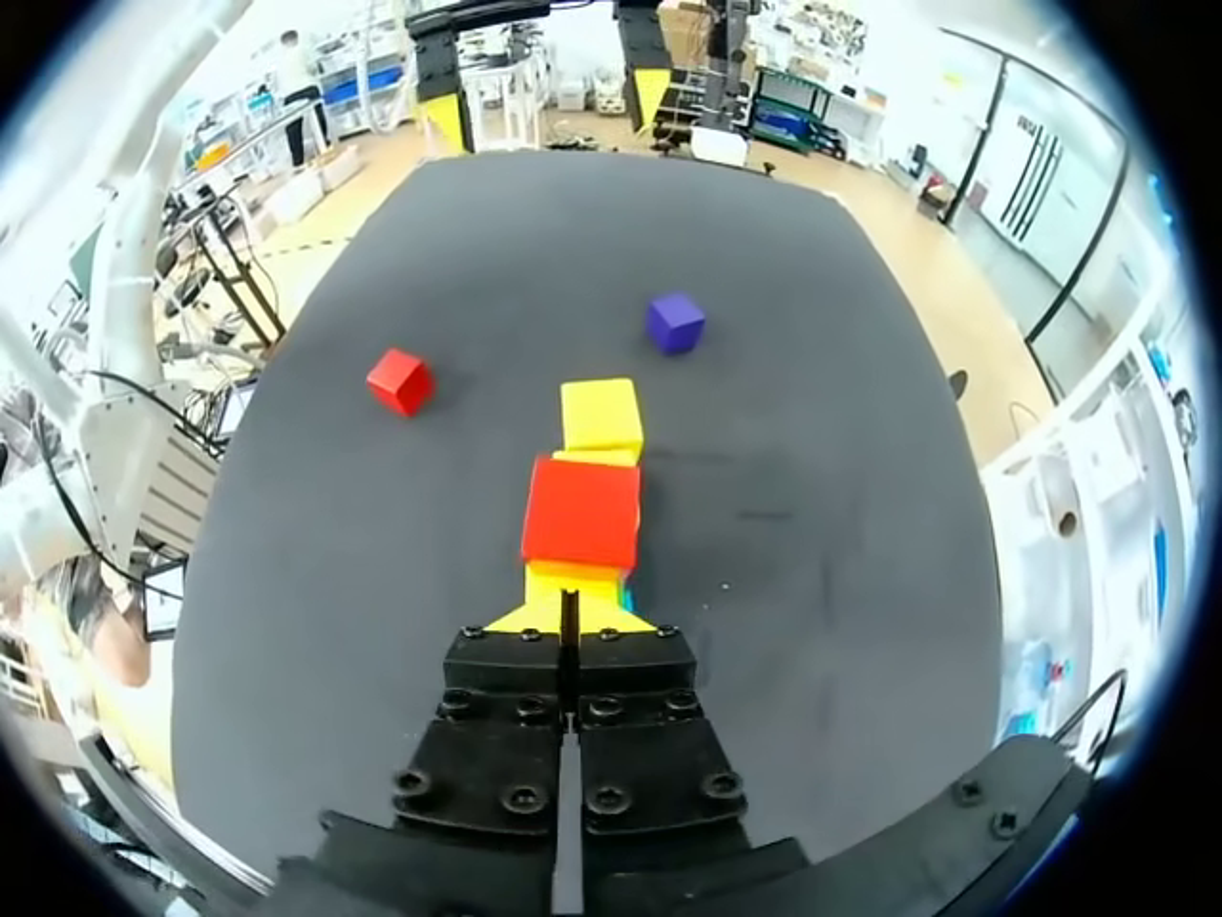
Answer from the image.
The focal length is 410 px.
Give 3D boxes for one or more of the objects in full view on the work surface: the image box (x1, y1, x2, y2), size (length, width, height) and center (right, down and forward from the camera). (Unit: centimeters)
purple cube: [647, 292, 705, 355]; [3.5, 3.3, 2.9]; [4.7, -9.6, 28.3] cm

